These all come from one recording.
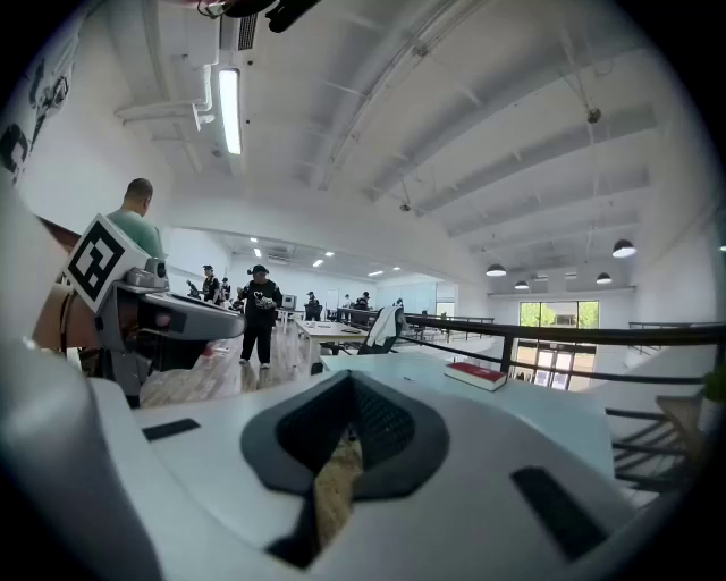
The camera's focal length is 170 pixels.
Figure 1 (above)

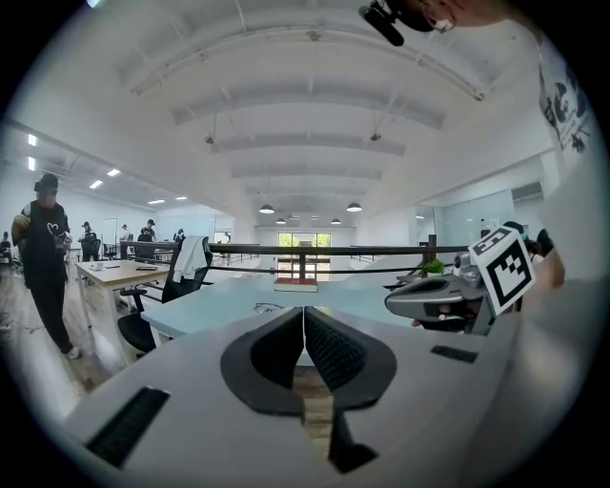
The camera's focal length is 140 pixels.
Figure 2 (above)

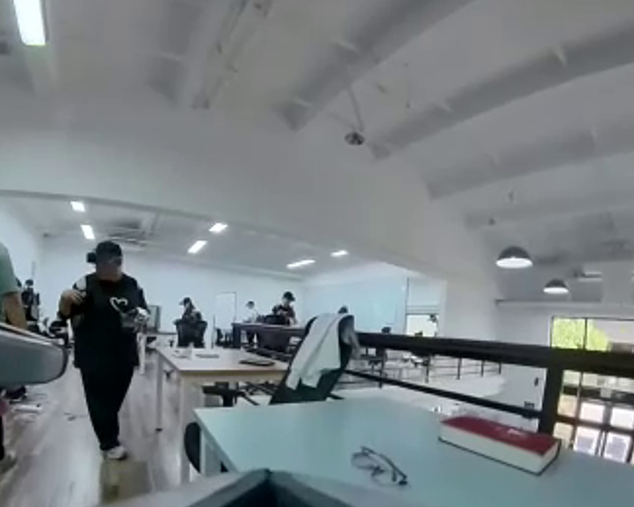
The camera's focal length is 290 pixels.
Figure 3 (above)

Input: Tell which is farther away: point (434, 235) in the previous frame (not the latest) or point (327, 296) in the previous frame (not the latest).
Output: Point (434, 235) in the previous frame (not the latest).
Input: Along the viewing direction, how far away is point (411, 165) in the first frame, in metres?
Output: 2.52 m, roughly.
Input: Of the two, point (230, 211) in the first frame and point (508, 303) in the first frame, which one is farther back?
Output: Point (508, 303) in the first frame.
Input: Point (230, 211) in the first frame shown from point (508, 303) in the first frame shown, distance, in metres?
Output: Close to 8.23 m.
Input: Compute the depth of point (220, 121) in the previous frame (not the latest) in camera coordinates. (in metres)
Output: It's about 2.33 m away.
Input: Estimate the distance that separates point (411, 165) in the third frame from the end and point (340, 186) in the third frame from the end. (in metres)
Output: That's roughly 1.51 m.
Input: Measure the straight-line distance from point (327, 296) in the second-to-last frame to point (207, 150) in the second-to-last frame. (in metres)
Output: It's about 4.50 m.
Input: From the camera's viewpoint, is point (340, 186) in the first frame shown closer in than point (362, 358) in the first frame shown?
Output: No
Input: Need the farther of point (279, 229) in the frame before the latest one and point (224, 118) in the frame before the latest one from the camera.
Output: It would be point (279, 229) in the frame before the latest one.
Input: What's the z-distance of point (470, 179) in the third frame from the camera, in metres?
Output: Looks like 4.64 m.
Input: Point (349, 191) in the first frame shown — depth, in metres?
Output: About 3.52 m from the camera.
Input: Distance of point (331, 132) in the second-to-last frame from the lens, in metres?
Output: 3.12 m or so.
